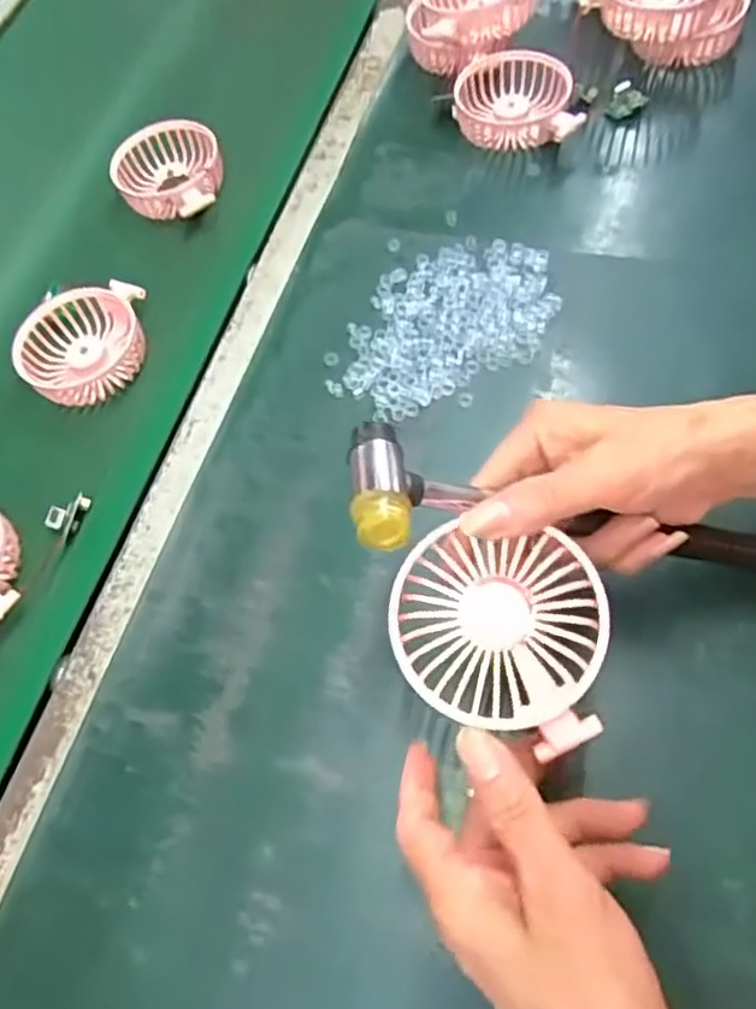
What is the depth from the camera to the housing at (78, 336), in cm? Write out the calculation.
Edge pixels: (11, 345), (146, 345)
Physical span across the view: about 9.9 cm
Apparent span = 146 - 11 = 135 px
Focal length: about 740 px
Distance from the camera = focal length * physical span / apparent span = 740 * 9.9 / 135 = 54.3 cm
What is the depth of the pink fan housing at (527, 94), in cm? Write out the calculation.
Edge pixels: (451, 112), (584, 113)
Physical span across the view: about 10.6 cm
Apparent span = sqrt((584 - 451)^2 + (113 - 112)^2) = 133 px
Distance from the camera = focal length * physical span / apparent span = 740 * 10.6 / 133 = 59.0 cm
